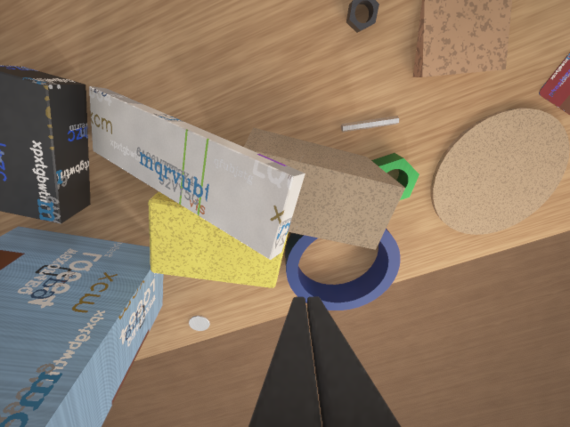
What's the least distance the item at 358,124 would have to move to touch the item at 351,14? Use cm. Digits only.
5.4
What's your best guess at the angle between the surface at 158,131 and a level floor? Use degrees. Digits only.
34
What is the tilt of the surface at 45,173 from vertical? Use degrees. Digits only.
90
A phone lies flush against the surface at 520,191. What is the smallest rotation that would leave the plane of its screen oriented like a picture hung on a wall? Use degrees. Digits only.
90
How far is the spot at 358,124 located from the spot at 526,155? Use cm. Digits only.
13.6
